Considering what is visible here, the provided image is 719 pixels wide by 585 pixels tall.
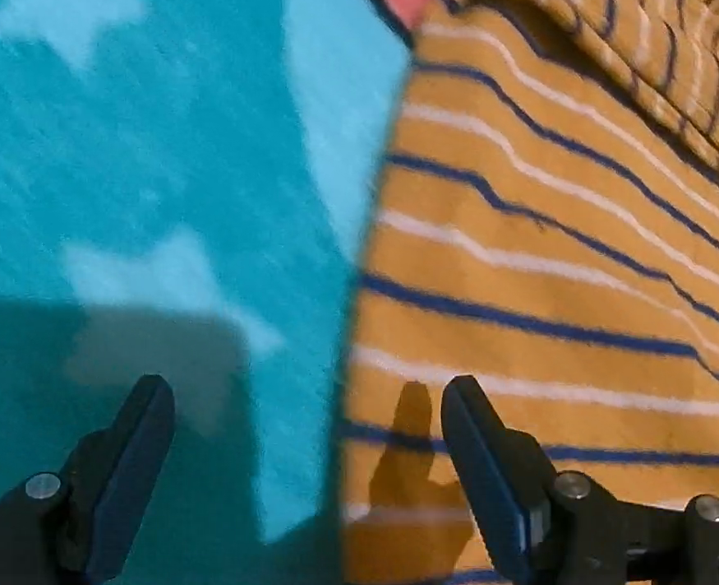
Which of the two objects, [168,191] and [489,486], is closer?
[489,486]

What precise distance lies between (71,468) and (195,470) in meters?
0.047

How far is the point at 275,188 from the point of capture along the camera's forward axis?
0.138m

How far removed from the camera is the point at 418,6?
0.170 metres

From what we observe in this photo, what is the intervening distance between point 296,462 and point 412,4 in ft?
0.536

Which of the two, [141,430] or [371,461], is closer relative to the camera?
[141,430]

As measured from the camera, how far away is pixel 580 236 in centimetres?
17.2

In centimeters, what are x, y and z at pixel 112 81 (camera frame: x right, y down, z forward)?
(-7.1, -6.1, 12.5)

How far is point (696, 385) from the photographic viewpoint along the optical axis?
174mm

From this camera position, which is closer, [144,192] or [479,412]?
[479,412]

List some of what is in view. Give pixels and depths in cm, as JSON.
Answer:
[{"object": "sweater", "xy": [578, 293], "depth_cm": 16.5}, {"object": "blanket", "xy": [3, 95], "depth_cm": 11.2}]

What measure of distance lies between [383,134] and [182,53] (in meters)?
0.068

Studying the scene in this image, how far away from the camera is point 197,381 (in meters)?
0.122

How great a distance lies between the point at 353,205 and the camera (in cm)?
14.6

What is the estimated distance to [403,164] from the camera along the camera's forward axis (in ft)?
0.491

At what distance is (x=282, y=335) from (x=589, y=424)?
105 millimetres

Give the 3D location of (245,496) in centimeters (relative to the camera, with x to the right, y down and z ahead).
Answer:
(-2.8, 5.3, 12.1)

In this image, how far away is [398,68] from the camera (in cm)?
16.1
